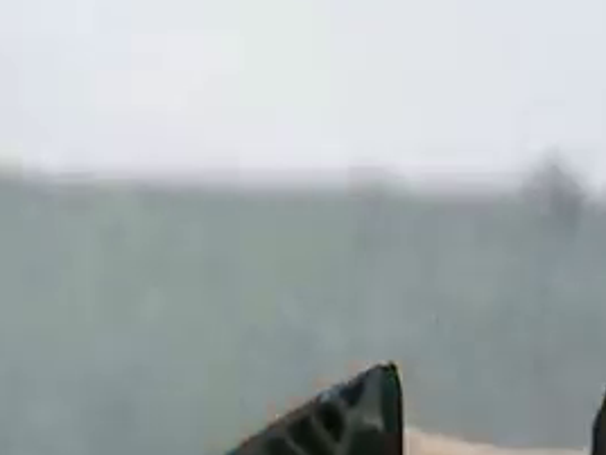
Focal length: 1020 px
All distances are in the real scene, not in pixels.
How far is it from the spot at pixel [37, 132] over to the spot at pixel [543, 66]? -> 378 millimetres
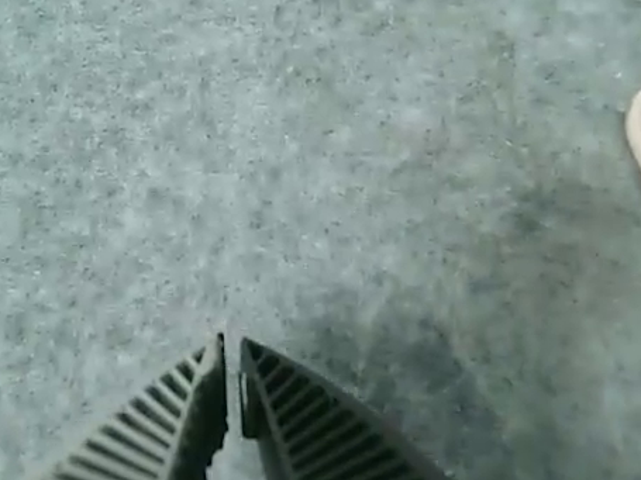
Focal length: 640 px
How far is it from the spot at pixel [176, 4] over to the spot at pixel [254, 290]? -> 98 millimetres
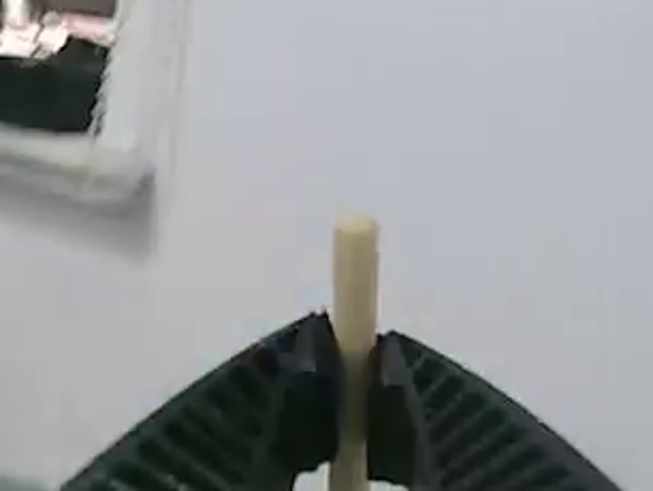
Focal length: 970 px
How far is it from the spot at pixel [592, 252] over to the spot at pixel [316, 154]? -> 177 millimetres
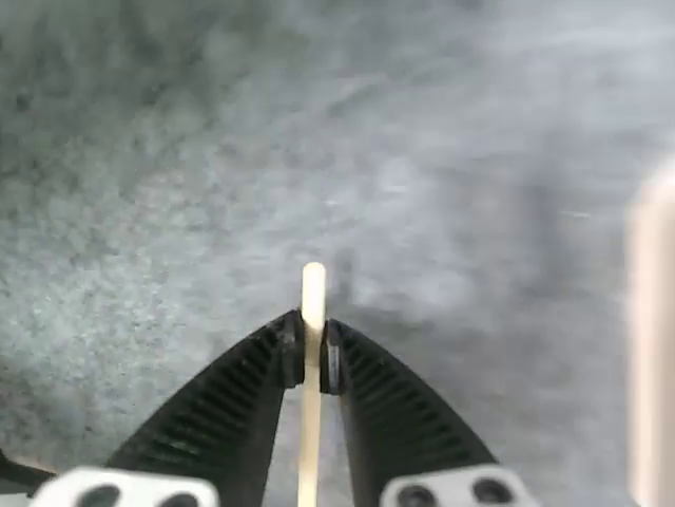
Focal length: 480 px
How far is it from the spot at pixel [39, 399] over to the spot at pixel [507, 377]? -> 145 millimetres
